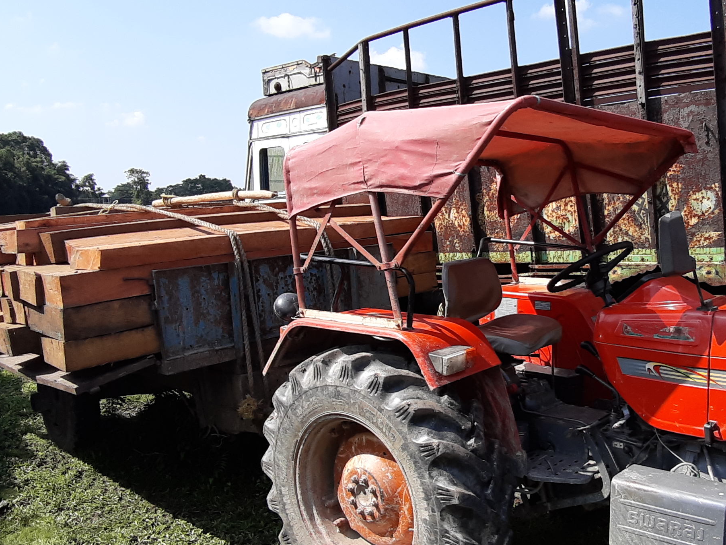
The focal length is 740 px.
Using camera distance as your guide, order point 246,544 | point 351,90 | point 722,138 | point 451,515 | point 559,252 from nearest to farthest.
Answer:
1. point 451,515
2. point 246,544
3. point 722,138
4. point 559,252
5. point 351,90

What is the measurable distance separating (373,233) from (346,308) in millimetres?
511

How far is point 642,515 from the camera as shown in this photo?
250 cm

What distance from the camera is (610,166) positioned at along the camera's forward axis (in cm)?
356

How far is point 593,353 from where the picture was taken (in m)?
3.10

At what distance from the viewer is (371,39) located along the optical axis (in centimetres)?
728

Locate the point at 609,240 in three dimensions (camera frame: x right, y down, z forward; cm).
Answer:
(208, -27, 606)

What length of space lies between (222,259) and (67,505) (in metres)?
1.76

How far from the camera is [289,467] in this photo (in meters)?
3.36

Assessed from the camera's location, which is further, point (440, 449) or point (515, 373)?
point (515, 373)

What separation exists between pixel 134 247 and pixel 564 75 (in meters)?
3.66

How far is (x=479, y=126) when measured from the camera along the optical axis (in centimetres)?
255

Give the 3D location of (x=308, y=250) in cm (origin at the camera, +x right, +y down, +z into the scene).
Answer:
(-32, -13, 453)

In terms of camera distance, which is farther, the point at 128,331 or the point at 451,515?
the point at 128,331

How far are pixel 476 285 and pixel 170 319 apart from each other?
1.61 m

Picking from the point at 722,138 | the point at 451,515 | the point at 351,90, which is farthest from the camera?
the point at 351,90

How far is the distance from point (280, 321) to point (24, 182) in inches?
1678

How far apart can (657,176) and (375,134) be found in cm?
145

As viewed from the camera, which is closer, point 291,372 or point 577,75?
point 291,372

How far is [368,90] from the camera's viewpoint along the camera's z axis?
743 cm

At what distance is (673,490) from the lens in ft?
7.99

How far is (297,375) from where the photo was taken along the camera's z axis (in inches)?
131

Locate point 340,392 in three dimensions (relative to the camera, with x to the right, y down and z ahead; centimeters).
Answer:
(-9, 49, 307)
